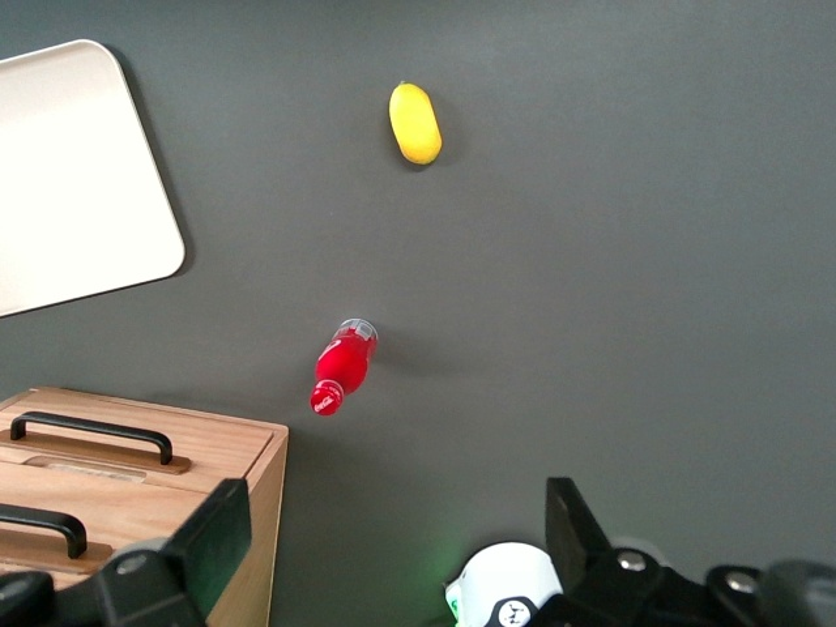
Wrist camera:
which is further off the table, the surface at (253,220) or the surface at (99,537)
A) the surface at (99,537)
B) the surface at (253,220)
A) the surface at (99,537)
